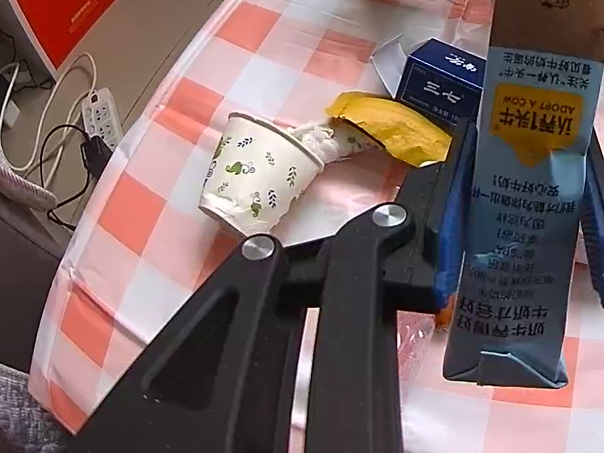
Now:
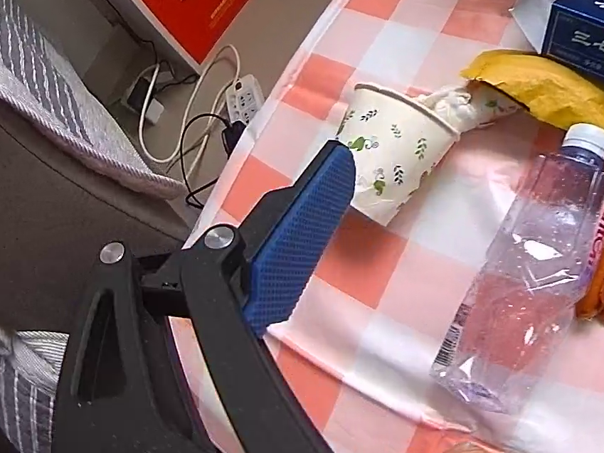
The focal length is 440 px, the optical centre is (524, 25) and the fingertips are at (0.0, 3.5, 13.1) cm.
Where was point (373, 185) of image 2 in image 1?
[250, 207]
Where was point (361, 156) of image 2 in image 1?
[238, 179]
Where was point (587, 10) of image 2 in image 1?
[438, 63]
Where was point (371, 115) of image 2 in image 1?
[246, 142]
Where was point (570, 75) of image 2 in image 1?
[420, 119]
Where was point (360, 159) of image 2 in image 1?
[237, 183]
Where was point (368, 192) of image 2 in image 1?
[246, 213]
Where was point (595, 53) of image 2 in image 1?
[443, 102]
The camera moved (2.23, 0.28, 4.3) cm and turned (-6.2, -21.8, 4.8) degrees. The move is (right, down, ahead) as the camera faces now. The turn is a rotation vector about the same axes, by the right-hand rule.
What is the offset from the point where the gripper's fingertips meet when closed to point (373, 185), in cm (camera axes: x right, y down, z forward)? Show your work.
Same point in image 1: (250, 207)
Lens distortion: too large to triangulate
Estimated depth: about 24.6 cm
Right of the camera: about -9.3 cm
Down from the camera: about 9.8 cm
Offset = (right, down, depth) - fingertips = (-9.3, 9.8, 24.6) - (0.0, 3.5, 13.1) = (-9.3, 6.3, 11.5) cm
Between the fingers? no
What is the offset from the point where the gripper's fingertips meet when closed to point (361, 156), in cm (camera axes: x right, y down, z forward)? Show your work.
Same point in image 1: (238, 179)
Lens distortion: too large to triangulate
Estimated depth: about 25.4 cm
Right of the camera: about -10.3 cm
Down from the camera: about 8.2 cm
Offset = (right, down, depth) - fingertips = (-10.3, 8.2, 25.4) - (0.0, 3.5, 13.1) = (-10.3, 4.7, 12.3) cm
Between the fingers? no
